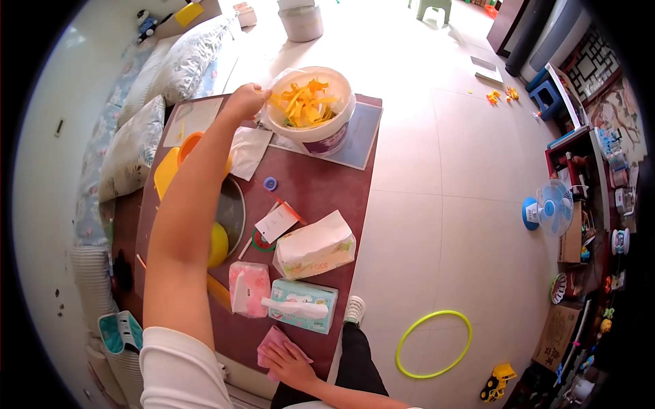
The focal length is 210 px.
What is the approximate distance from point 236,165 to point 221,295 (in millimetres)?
343

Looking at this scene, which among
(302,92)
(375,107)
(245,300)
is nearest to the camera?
(302,92)

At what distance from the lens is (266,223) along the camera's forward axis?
0.442 metres

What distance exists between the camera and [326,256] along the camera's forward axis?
402mm

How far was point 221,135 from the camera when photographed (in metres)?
0.235

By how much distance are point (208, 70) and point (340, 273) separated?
5.027 ft

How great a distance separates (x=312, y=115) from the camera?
13.30 inches

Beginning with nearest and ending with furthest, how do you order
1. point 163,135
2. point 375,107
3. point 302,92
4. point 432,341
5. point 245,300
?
1. point 302,92
2. point 245,300
3. point 375,107
4. point 163,135
5. point 432,341

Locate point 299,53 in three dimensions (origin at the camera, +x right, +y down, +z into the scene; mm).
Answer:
(-245, -1112, 1198)

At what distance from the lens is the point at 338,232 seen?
38.4cm

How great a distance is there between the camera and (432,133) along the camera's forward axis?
1.152 meters

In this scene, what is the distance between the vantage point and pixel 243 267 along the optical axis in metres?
0.419

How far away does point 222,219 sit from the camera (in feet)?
1.601

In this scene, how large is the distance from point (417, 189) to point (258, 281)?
0.991 m

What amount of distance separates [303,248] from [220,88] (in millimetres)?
1555

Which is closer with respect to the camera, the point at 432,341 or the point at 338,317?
the point at 338,317

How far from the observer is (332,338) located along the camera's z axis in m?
0.418

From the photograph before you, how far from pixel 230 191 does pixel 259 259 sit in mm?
188

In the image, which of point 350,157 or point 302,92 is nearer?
point 302,92

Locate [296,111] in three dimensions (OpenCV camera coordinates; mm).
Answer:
(-66, -171, 343)

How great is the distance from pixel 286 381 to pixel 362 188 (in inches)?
18.98

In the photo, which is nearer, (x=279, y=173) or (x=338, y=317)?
(x=338, y=317)

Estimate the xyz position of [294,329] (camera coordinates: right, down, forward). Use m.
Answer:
(-0.091, 0.285, 0.426)
